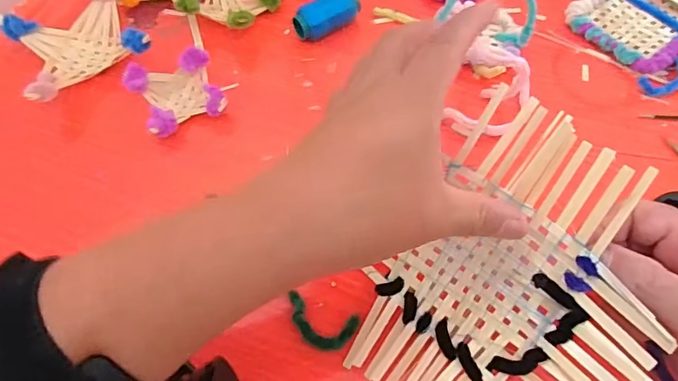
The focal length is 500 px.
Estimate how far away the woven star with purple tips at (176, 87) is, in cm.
34.4
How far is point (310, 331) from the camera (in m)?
0.274
